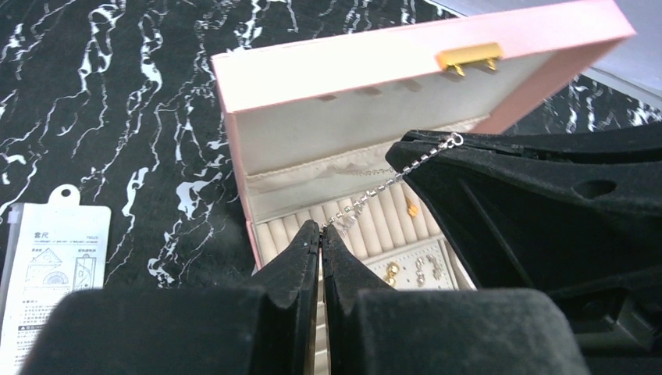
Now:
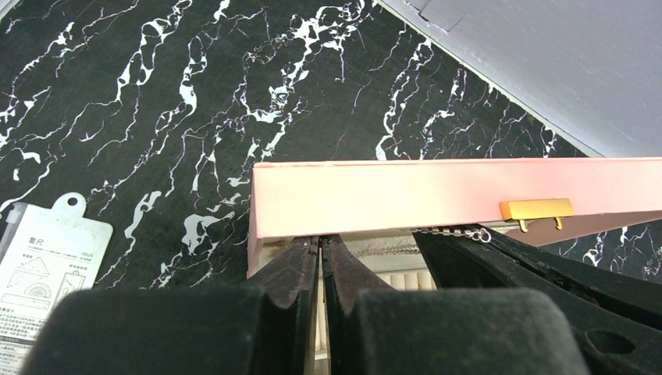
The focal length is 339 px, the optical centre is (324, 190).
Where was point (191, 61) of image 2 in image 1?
[146, 39]
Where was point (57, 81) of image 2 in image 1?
[21, 83]
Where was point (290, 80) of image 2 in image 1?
[246, 39]
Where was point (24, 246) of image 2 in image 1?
[31, 242]
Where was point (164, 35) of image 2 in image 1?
[113, 19]
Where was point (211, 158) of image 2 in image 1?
[187, 127]
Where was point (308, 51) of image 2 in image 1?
[257, 8]
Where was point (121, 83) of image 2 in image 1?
[84, 74]
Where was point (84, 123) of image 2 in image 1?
[58, 117]
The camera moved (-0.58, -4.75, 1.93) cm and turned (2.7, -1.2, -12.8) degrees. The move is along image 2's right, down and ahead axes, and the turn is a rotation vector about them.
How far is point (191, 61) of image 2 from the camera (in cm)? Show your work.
Match in image 1: (146, 39)
Lens distortion: small
Corrected for the turn = (146, 39) rotated by (-2.7, 1.2, 12.8) degrees = (193, 25)
Parallax in y = 25 − 61 = -36 px
Pixels from centre = 25 − 190 = -165 px
Depth = (focal length × move down − pixels from centre × move ahead) ÷ parallax = (339 × (-4.75) − (-165) × 1.93) ÷ (-36) = (-1610.25 − (-318.45)) ÷ (-36) = -1291.8 ÷ (-36) = 35.9 cm
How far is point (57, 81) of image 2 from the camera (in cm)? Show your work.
Match in image 1: (21, 83)
Lens distortion: small
Corrected for the turn = (21, 83) rotated by (-2.7, 1.2, 12.8) degrees = (67, 41)
Parallax in y = 41 − 81 = -40 px
Pixels from centre = 41 − 190 = -149 px
Depth = (focal length × move down − pixels from centre × move ahead) ÷ parallax = (339 × (-4.75) − (-149) × 1.93) ÷ (-40) = (-1610.25 − (-287.57)) ÷ (-40) = -1322.68 ÷ (-40) = 33.1 cm
